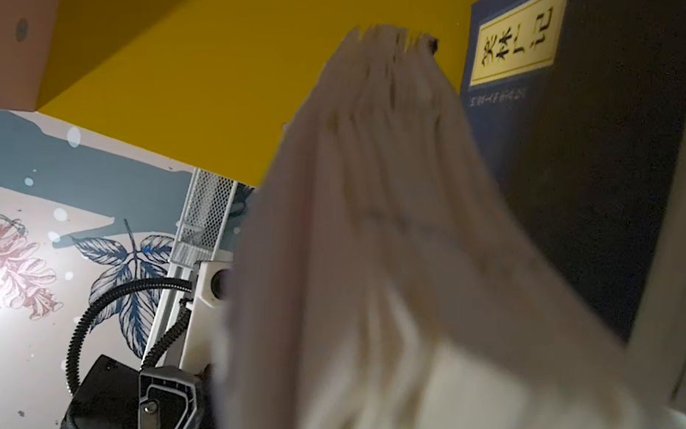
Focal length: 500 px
Depth to the spot at pixel column 171, row 78, please.
roughly 27.8 centimeters
Need depth of the spot at pixel column 107, row 250 from the camera.
roughly 72.0 centimeters
How far from the camera would you say the spot at pixel column 209, row 254 is?
roughly 68.3 centimeters
depth of the spot at pixel column 326, row 4
roughly 28.1 centimeters
Is it the case that the spot at pixel column 609, row 165 is closer to the camera than the spot at pixel column 68, row 72? Write 1 for yes and 0 for no.
1
distance camera the spot at pixel column 606, row 208
roughly 14.1 centimeters
